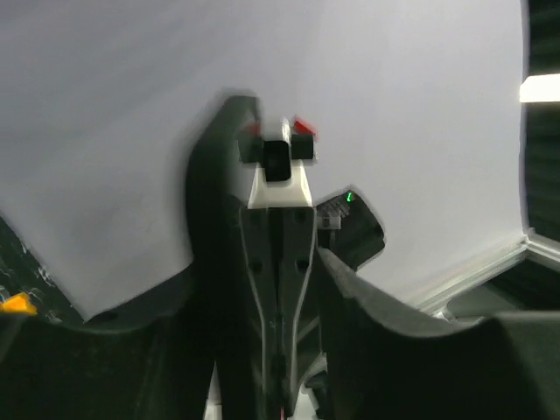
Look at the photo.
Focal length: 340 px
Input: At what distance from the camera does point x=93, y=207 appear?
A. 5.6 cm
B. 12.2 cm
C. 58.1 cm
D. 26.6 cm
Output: C. 58.1 cm
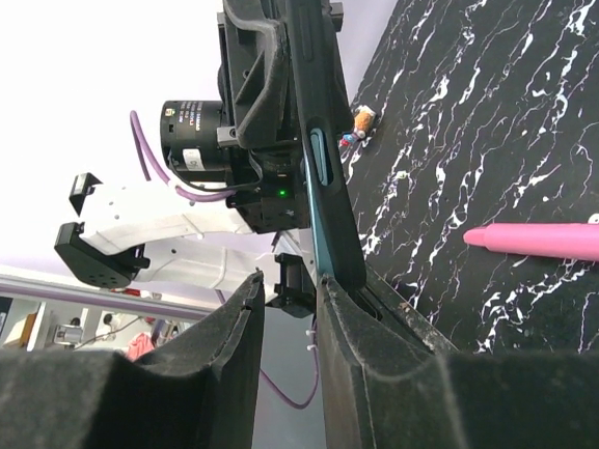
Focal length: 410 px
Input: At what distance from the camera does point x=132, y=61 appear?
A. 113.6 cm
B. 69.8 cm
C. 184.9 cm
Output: B. 69.8 cm
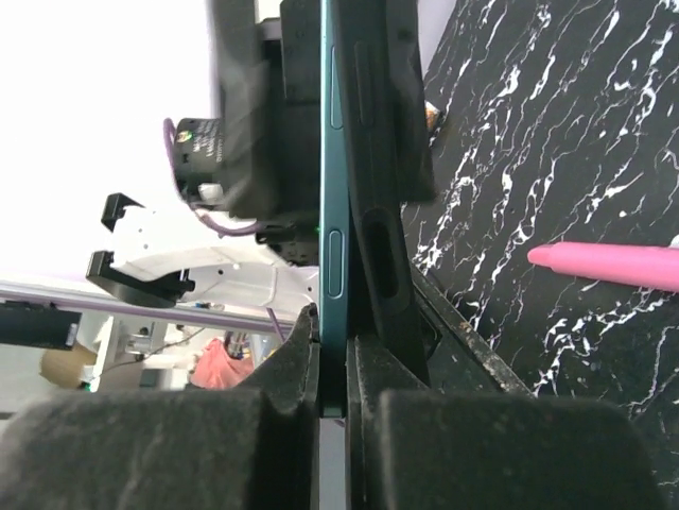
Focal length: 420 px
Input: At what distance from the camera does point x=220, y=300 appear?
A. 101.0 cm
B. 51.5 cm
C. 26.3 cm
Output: B. 51.5 cm
